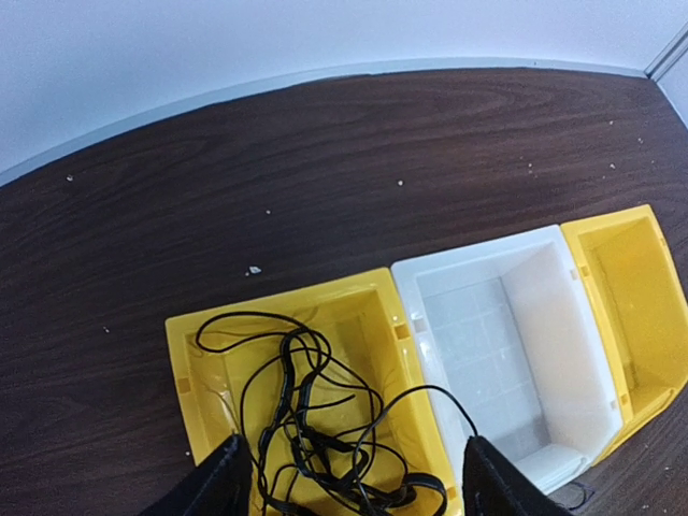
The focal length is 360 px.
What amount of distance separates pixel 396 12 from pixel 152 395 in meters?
0.404

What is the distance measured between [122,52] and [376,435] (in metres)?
0.377

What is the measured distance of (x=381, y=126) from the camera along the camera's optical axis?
12.41 inches

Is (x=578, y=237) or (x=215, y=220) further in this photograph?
(x=215, y=220)

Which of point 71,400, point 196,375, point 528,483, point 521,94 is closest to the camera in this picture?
point 528,483

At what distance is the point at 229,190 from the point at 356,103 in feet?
0.482

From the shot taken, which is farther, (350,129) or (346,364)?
(350,129)

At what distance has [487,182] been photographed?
12.21 inches

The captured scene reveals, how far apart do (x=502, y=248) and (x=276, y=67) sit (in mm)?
286

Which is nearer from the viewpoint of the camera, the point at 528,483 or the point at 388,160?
the point at 528,483

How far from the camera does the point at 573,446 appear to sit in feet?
0.688

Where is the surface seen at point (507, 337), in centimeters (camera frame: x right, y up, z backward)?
(12.1, -5.3, -26.3)

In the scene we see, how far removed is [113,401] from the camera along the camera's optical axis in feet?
0.704

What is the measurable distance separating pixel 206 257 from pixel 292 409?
128 mm

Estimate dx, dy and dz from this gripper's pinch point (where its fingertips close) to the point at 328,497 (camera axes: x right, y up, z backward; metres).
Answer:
(-0.018, -0.102, -0.119)

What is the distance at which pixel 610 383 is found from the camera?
0.180 m

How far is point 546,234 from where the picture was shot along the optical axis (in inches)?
8.16

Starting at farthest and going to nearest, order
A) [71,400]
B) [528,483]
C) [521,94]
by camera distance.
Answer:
[521,94] → [71,400] → [528,483]

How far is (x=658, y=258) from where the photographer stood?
227 millimetres

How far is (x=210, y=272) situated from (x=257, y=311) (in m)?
0.103

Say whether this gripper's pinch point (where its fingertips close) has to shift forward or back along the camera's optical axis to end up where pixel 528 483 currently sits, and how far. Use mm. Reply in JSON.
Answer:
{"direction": "back", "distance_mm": 29}

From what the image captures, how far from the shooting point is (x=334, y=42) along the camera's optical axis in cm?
32.0

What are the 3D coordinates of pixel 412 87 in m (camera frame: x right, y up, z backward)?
(0.061, 0.187, -0.338)

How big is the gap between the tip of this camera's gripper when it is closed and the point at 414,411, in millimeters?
81

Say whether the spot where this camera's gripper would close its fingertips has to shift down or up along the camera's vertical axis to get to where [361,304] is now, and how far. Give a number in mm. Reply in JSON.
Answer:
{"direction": "up", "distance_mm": 32}

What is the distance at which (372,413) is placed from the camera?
0.230 m

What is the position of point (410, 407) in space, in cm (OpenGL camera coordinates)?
(2.8, -7.0, -17.1)
